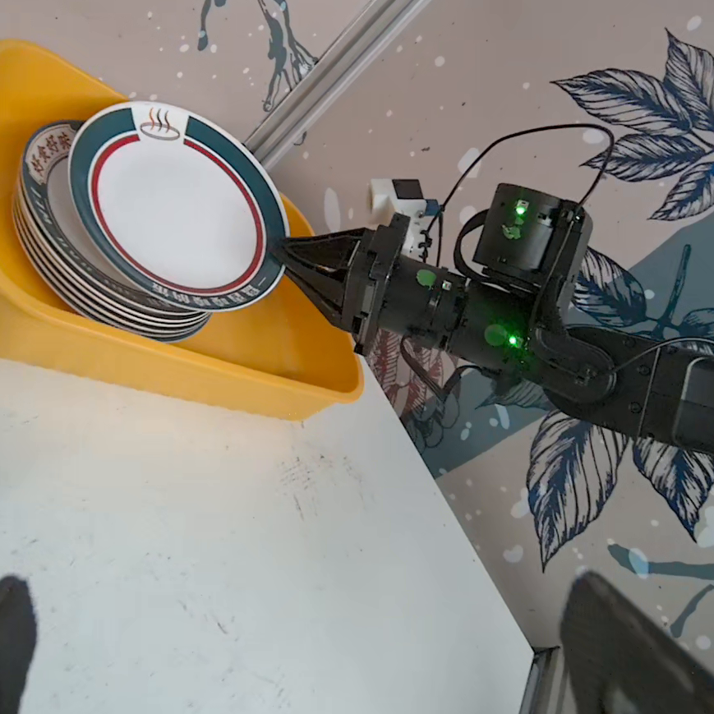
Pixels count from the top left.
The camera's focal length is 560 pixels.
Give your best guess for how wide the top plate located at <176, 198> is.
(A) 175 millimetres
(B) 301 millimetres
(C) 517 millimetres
A
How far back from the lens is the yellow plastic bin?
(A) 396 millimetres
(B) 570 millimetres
B
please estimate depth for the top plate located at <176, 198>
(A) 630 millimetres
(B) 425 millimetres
B
